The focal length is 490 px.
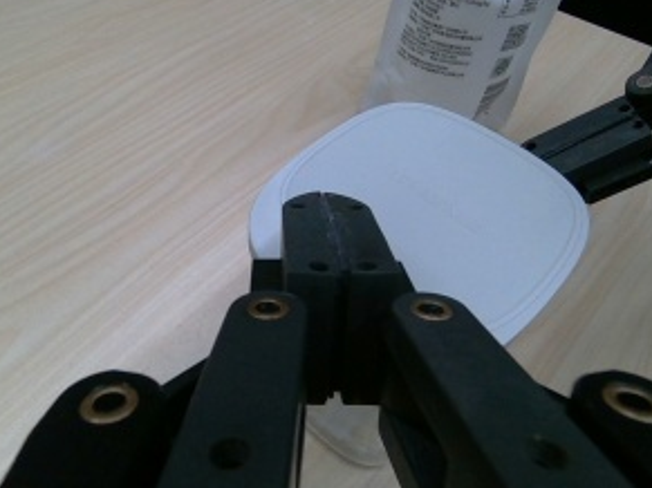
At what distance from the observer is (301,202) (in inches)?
4.39

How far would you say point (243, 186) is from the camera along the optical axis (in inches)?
11.21

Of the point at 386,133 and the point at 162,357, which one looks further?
the point at 162,357

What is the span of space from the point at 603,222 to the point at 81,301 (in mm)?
295

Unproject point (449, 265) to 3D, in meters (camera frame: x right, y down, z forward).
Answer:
(0.026, 0.004, 0.106)

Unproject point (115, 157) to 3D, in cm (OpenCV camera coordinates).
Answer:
(-13.0, -5.3, 28.9)

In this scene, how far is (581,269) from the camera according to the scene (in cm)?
27.7

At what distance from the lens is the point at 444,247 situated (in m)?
0.110

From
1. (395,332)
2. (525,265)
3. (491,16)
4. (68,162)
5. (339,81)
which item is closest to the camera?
(395,332)

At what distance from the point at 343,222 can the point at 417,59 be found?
0.683ft

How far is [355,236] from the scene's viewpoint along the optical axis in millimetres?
96

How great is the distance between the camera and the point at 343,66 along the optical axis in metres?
0.372

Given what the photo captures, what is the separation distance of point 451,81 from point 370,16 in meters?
0.177

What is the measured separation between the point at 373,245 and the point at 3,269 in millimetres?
223

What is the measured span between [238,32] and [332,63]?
0.084m

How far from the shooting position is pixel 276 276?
9.2cm

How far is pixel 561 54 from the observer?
0.415 metres

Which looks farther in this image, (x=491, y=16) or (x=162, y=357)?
(x=491, y=16)

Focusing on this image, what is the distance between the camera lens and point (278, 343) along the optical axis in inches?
2.66

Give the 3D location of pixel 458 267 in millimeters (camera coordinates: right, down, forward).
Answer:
(28, 5, 105)

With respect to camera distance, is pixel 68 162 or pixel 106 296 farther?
pixel 68 162

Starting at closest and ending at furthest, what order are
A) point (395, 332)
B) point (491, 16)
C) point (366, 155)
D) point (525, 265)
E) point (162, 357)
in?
point (395, 332) < point (525, 265) < point (366, 155) < point (162, 357) < point (491, 16)

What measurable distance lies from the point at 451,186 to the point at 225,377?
0.084 meters
